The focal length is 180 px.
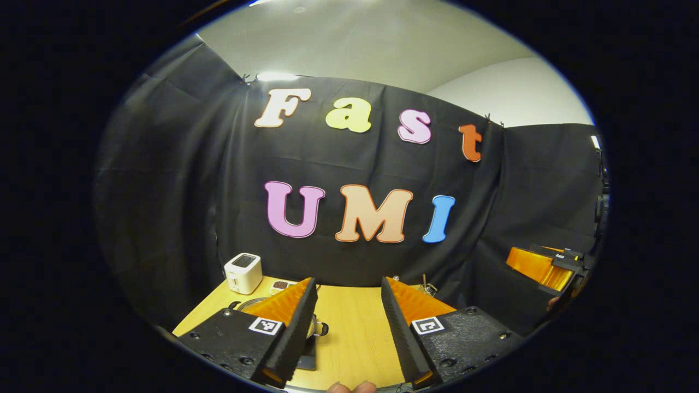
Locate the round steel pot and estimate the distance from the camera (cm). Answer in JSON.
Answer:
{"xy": [314, 326], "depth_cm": 50.0}

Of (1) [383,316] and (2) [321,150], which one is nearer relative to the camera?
(1) [383,316]

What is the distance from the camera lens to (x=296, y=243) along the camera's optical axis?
0.839m

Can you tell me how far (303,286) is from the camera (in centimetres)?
12.3

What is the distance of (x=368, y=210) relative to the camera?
82.1 centimetres

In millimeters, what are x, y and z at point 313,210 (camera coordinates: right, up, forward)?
(-177, -63, 830)

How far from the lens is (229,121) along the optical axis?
0.789m

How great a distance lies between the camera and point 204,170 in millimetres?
690

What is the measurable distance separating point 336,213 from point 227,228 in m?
0.644

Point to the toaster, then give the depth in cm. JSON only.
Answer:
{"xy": [243, 273], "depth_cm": 60.5}

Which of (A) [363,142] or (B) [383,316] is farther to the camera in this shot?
(A) [363,142]

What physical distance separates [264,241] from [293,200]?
1.029 ft

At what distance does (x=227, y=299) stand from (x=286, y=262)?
413 millimetres

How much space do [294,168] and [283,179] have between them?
0.084 metres

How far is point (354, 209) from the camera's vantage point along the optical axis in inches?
32.32

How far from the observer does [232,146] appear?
0.823m

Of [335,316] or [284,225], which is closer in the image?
[335,316]

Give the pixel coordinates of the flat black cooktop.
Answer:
(307, 359)

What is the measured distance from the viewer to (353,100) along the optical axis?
85.8cm

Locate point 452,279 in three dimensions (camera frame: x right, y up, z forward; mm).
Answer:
(681, -608, 893)
